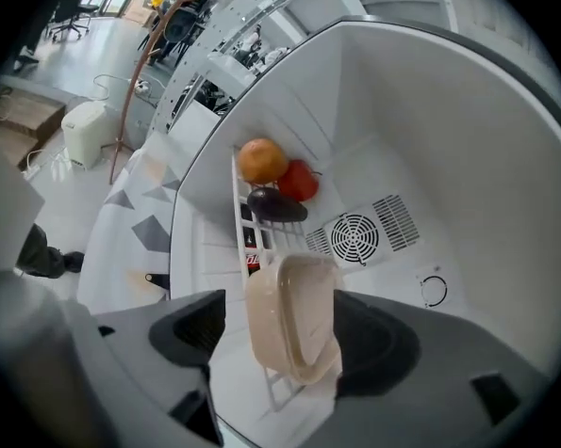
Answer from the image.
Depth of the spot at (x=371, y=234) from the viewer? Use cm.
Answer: The spot at (x=371, y=234) sits about 20.9 cm away.
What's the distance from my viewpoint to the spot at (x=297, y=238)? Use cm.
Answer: Roughly 26.7 cm.
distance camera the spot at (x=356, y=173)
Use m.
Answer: Roughly 0.241 m.
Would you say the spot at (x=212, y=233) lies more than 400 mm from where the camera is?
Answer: No.
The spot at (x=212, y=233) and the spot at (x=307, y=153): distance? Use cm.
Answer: Just about 26.9 cm.
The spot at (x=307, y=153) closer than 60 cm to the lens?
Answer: Yes.
